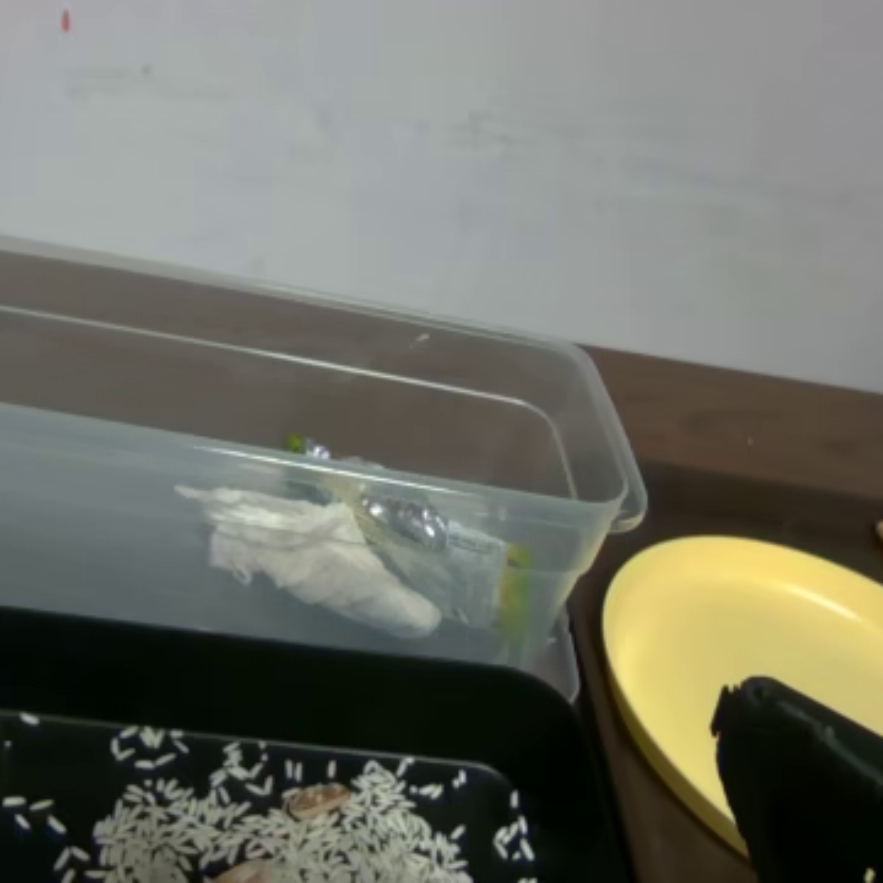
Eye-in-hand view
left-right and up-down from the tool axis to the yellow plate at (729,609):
17 cm to the right, 16 cm down
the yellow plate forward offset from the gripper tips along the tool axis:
23 cm
